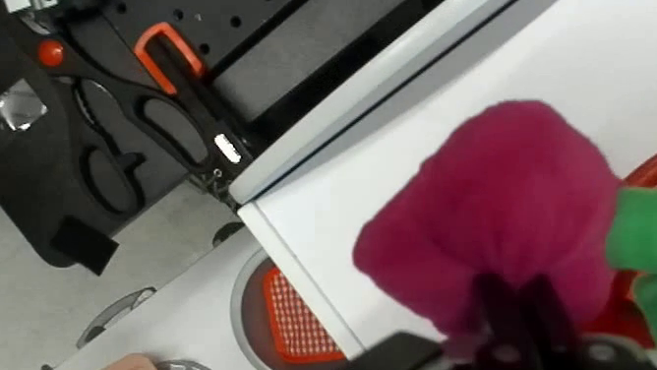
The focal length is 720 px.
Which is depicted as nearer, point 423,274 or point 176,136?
point 423,274

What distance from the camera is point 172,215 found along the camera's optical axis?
1237 millimetres

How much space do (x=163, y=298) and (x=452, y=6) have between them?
56.0 centimetres

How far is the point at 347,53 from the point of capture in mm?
445

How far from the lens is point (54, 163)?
0.492 metres

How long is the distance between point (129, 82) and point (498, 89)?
0.252 meters

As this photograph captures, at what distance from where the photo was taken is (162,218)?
1.241 metres

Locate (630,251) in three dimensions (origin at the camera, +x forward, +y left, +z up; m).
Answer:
(0.157, -0.068, -0.015)

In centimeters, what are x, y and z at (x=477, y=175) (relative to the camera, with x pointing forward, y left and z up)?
(16.3, -3.4, 0.2)

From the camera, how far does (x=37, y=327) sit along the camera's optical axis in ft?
4.245

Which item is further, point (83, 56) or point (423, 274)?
point (83, 56)

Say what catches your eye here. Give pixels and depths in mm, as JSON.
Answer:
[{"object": "tulip plush toy", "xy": [584, 204], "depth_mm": 156}]

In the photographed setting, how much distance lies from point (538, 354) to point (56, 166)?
16.70 inches

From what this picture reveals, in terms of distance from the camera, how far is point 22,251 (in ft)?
4.228

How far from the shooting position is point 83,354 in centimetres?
77.0

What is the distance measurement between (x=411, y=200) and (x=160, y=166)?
1.091 ft

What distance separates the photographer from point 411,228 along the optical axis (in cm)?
16.9

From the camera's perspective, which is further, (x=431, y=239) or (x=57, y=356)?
(x=57, y=356)
